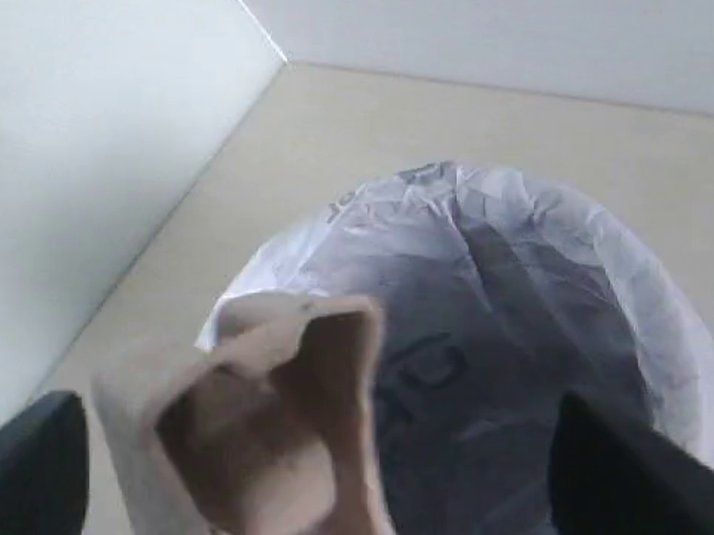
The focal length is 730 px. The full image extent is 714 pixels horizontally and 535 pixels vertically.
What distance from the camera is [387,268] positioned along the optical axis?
396 mm

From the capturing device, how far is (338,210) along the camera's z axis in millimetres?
385

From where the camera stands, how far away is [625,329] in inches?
11.23

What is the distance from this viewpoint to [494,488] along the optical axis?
1.547ft

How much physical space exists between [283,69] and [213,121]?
12.3cm

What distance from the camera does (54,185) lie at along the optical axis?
2.421 ft

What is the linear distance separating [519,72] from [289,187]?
0.905 feet

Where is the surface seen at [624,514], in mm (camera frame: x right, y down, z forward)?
(35, 33, 100)

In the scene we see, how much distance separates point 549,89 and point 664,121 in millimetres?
108

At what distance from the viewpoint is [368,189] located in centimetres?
38.0

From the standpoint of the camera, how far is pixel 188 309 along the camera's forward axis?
78.6 centimetres

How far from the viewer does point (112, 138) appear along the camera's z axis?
2.549ft

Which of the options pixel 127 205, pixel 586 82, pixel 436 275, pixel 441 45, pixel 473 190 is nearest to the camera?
pixel 473 190

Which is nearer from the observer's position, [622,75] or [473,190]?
[473,190]

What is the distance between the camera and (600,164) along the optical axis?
0.617 m

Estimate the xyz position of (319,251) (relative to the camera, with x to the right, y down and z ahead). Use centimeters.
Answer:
(-2.0, -0.8, 39.2)

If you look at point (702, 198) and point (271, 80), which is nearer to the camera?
point (702, 198)

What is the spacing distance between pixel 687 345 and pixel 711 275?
0.296 m

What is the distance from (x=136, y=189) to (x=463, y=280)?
21.67 inches

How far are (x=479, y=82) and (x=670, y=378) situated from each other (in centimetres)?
52.1

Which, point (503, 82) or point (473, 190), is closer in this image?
point (473, 190)

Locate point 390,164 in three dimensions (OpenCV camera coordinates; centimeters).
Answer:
(3.4, -10.5, 74.3)

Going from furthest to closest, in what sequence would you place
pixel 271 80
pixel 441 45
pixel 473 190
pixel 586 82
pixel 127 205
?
pixel 271 80 → pixel 127 205 → pixel 441 45 → pixel 586 82 → pixel 473 190
